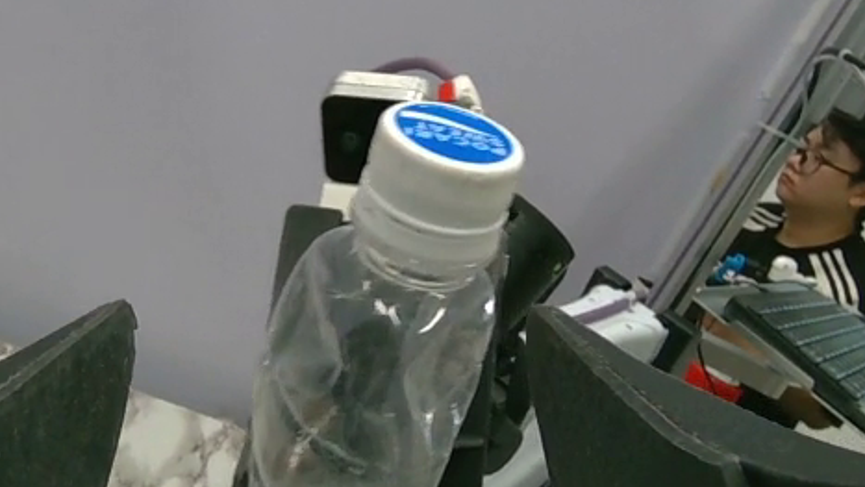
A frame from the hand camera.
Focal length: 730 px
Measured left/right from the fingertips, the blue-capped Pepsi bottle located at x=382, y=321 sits 1 centimeter right.
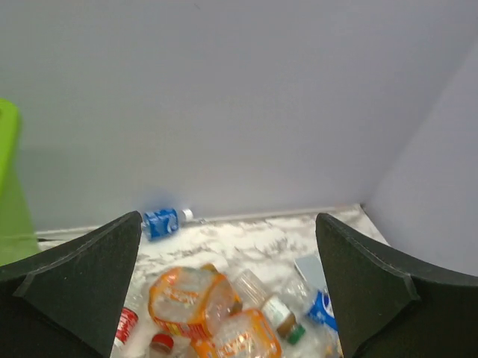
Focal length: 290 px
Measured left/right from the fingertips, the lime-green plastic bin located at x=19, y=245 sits 26 centimeters left.
